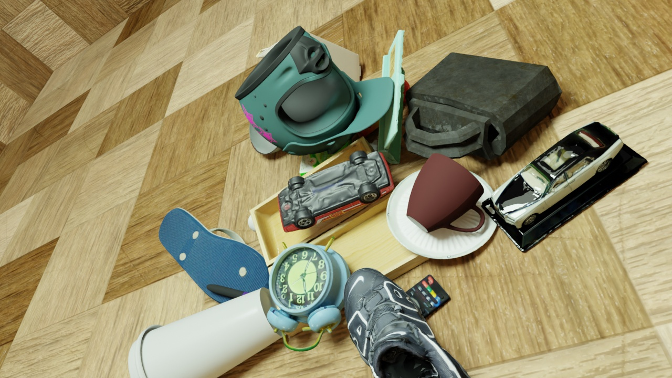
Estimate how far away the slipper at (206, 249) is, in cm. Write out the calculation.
Edges: (170, 210), (251, 292)
True size across the view ≈ 21.5 cm
Size in the image = √((251 − 170)² + (292 − 210)²) = 115 px
Focal length ≈ 480 px
Depth = focal length × true size ÷ size in the image = 480 × 21.5 ÷ 115 = 89.7 cm
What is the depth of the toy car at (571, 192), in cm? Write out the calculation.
Edges: (498, 226), (621, 139)
True size across the view ≈ 19.1 cm
Size in the image = √((621 − 498)² + (226 − 139)²) = 151 px
Depth = focal length × true size ÷ size in the image = 480 × 19.1 ÷ 151 = 60.7 cm
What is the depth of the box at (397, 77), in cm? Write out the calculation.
Edges: (399, 29), (391, 164)
True size across the view ≈ 22.6 cm
Size in the image = √((399 − 391)² + (164 − 29)²) = 135 px
Depth = focal length × true size ÷ size in the image = 480 × 22.6 ÷ 135 = 80.4 cm
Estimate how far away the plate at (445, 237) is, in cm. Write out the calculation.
Edges: (387, 223), (495, 223)
True size across the view ≈ 15.6 cm
Size in the image = 495 − 387 = 108 px
Depth = focal length × true size ÷ size in the image = 480 × 15.6 ÷ 108 = 69.3 cm
